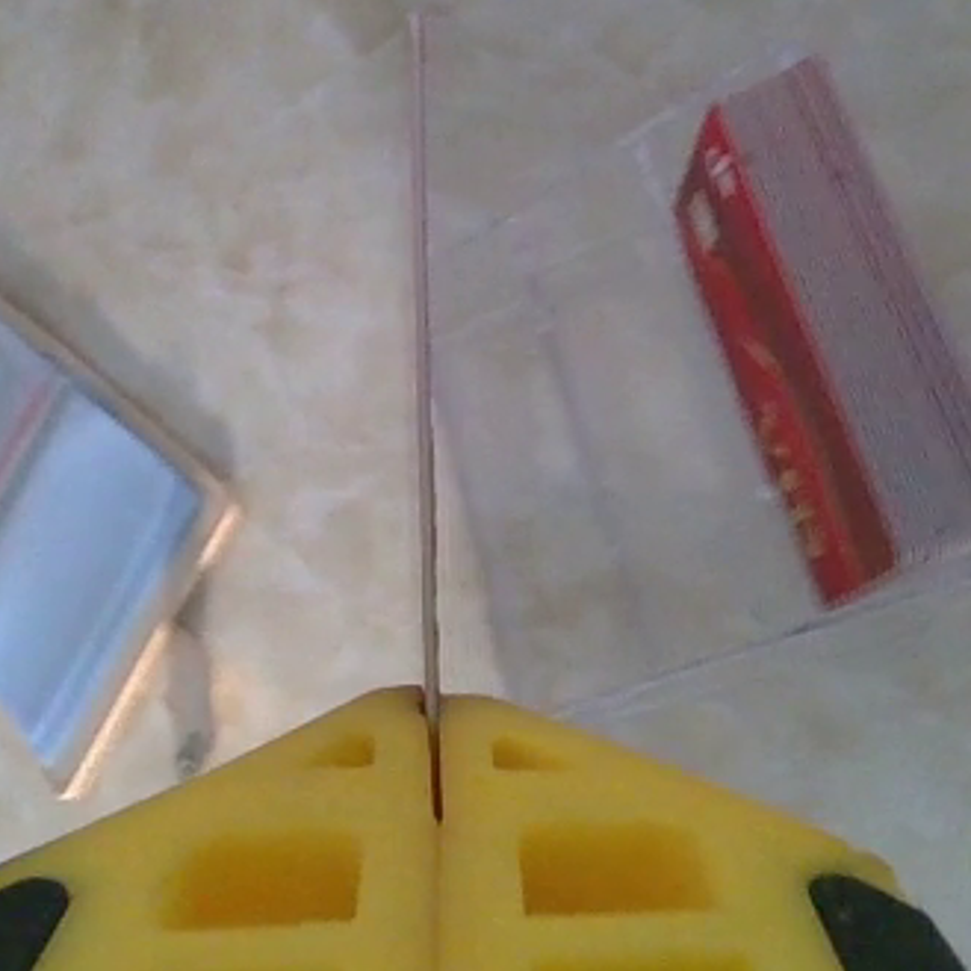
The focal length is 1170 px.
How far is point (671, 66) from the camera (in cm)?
30.1
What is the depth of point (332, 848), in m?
0.070
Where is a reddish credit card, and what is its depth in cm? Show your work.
Pixel: (872, 435)
Edge pixels: (719, 103), (926, 560)
Span in the image = sqrt((926 - 719)^2 + (560 - 103)^2) = 502 px
Actual span ≈ 8.4 cm
Distance from the camera = focal length * actual span / span in the image = 1170 * 8.4 / 502 = 19.6 cm
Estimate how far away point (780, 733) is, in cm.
24.9
